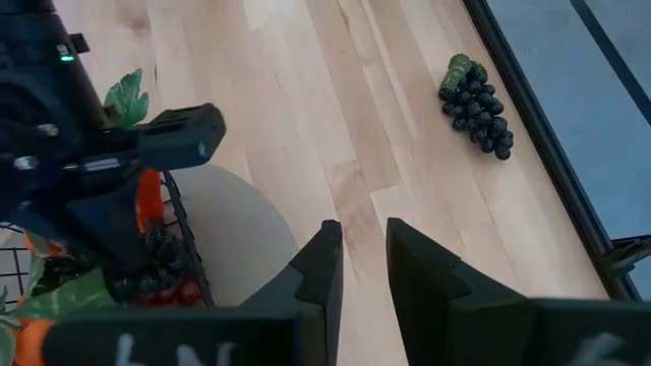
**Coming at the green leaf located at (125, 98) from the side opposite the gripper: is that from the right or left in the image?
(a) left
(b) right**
a

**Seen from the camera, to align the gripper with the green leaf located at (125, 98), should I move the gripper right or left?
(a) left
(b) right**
a

